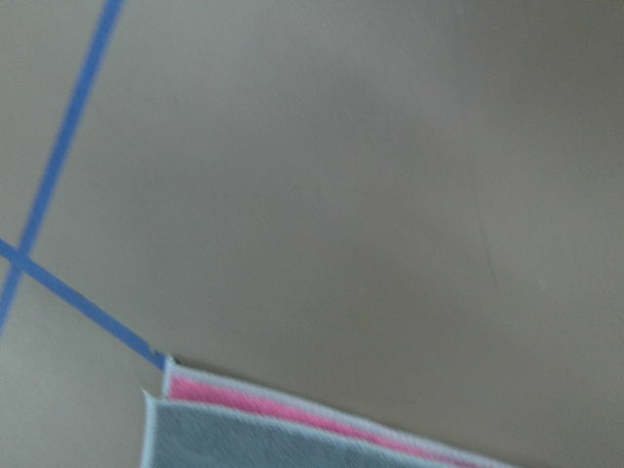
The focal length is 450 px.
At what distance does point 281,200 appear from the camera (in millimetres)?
246

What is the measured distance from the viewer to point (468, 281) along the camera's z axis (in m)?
0.231

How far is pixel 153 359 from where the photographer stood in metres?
0.278

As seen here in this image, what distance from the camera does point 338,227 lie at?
0.242 meters

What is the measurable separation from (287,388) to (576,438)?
0.504 ft

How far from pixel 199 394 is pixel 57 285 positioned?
0.379 ft

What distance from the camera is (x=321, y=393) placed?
256 mm

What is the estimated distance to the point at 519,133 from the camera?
8.48 inches

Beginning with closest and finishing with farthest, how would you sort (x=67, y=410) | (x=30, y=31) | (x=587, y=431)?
(x=587, y=431) < (x=30, y=31) < (x=67, y=410)

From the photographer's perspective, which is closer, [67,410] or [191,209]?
[191,209]

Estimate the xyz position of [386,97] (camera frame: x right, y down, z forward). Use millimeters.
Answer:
(37, -68, 227)

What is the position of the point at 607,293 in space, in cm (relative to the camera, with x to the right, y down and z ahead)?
(14.3, 3.0, 21.7)

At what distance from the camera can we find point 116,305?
11.00 inches

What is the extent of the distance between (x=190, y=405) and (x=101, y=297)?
8.7 centimetres

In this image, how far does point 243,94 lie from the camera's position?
24.3cm

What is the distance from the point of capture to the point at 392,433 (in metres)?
0.250

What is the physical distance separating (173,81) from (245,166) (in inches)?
2.47

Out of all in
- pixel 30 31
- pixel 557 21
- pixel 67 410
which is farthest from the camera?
pixel 67 410

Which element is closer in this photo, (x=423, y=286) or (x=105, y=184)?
(x=423, y=286)

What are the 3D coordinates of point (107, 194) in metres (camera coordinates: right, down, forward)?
(-0.123, -0.023, 0.270)

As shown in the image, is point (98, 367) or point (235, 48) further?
point (98, 367)

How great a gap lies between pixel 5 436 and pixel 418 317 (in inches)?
11.90

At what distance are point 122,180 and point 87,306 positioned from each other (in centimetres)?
8.5
